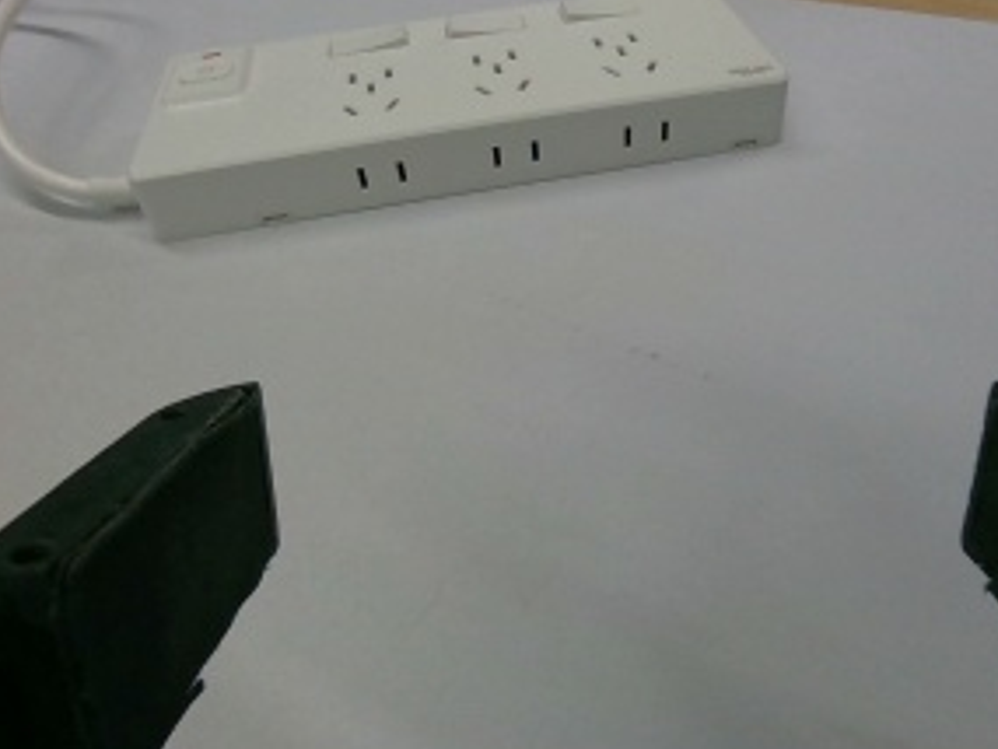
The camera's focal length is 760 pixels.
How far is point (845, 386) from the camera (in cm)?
18.7
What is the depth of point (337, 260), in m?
0.235
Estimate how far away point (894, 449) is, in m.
0.174
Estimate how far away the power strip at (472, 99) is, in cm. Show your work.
Real size ≈ 21.0 cm
Edges: (135, 154), (768, 52)
Size in pixels = √((768 − 135)² + (154 − 52)²) = 641 px
Depth = focal length × real size ÷ size in pixels = 760 × 21.0 ÷ 641 = 24.9 cm
